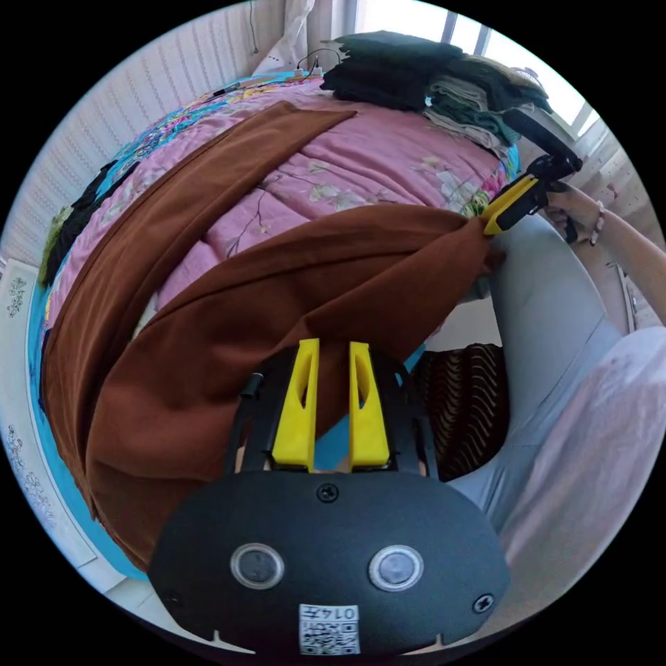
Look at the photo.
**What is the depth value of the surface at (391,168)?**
roughly 8.5 inches

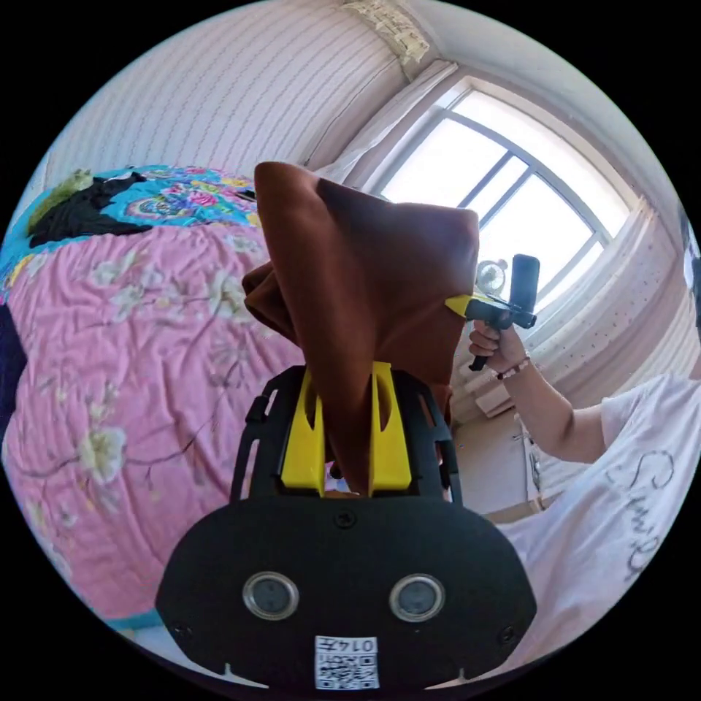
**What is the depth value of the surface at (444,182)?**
roughly 54.8 inches

